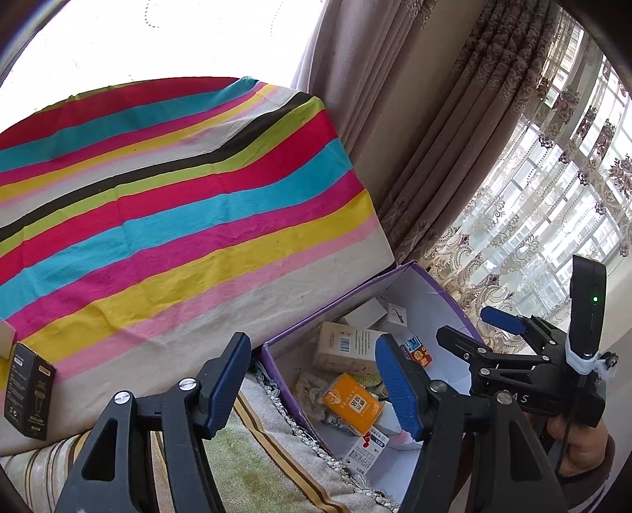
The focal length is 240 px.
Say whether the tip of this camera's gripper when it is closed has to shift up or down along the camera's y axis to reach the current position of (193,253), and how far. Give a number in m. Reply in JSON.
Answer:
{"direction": "up", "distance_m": 0.057}

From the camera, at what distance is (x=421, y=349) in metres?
0.371

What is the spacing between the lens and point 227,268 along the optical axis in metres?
0.261

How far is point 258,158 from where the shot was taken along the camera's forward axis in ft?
1.332

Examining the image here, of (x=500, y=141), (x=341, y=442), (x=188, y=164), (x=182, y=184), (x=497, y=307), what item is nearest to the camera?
(x=341, y=442)

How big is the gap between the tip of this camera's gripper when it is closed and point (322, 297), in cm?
15.1

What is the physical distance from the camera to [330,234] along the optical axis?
0.358m

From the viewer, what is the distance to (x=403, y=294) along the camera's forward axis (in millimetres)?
414

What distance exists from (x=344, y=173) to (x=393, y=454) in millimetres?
452

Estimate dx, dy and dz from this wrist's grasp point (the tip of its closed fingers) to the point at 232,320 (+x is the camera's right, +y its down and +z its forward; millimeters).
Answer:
(-77, 11, 96)

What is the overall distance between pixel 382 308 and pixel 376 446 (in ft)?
0.717

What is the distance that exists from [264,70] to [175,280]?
2.125 feet

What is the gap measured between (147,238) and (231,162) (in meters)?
0.230

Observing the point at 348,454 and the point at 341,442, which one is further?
the point at 341,442

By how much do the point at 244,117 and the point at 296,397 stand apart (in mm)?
516

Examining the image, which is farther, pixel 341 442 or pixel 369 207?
pixel 369 207

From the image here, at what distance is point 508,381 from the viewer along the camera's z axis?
0.336 feet

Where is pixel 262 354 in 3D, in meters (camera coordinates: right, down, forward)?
(-0.047, 0.077, 0.219)

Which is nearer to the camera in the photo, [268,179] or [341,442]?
[341,442]

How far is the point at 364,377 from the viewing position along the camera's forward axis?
1.063ft

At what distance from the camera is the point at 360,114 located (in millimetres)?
504

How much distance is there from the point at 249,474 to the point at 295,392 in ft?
0.592

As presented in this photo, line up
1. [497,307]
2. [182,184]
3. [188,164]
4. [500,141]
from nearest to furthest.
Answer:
[182,184] < [188,164] < [500,141] < [497,307]

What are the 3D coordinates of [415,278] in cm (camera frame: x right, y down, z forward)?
(17.5, 0.8, 38.5)

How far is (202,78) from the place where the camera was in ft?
1.365

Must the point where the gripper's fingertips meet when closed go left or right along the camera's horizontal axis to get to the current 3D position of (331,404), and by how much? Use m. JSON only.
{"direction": "right", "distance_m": 0.023}

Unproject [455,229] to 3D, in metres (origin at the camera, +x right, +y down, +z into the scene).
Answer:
(0.639, -0.192, 0.937)
